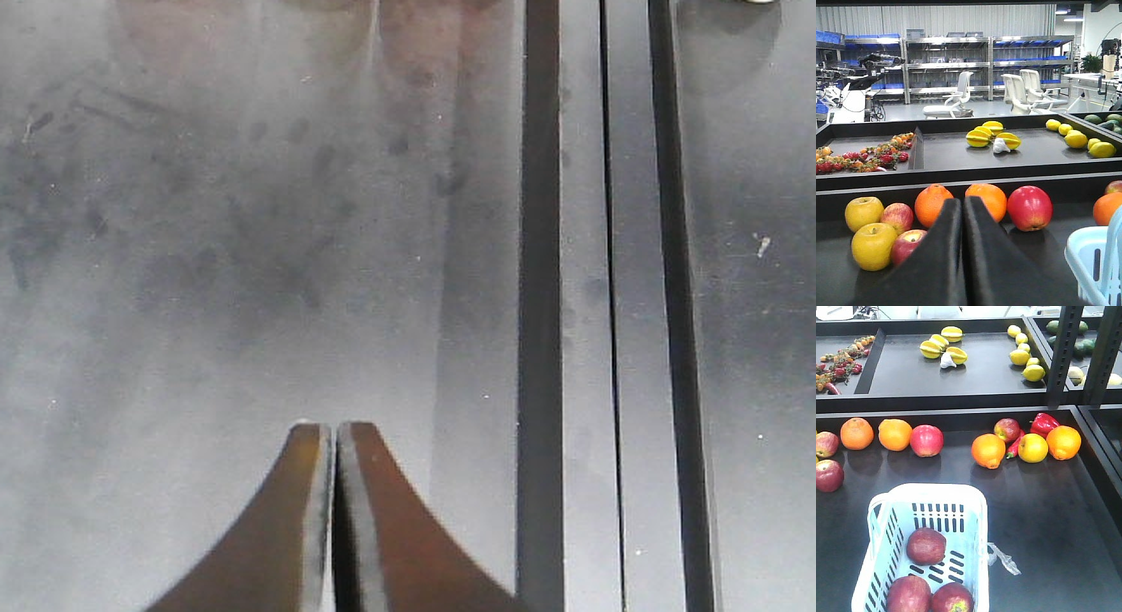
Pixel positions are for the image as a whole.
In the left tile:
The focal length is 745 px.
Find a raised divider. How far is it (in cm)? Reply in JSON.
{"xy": [584, 255], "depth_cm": 36.1}
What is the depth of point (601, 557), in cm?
30.5
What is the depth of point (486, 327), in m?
0.417
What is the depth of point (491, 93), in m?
0.487
